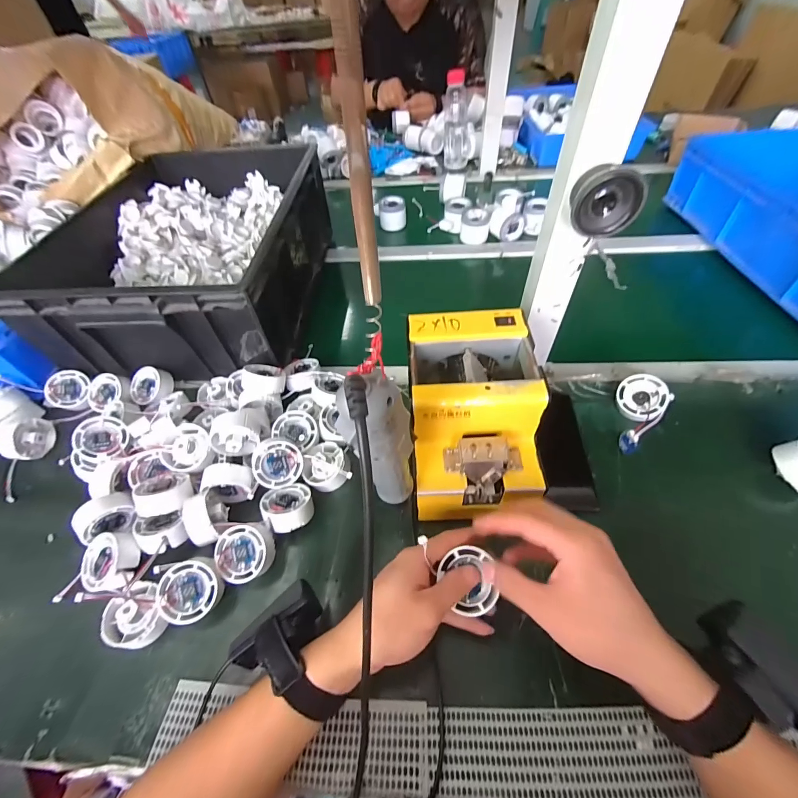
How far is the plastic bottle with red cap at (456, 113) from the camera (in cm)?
94.2
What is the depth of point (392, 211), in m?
0.804
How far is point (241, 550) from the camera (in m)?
0.371
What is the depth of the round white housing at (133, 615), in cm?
35.7
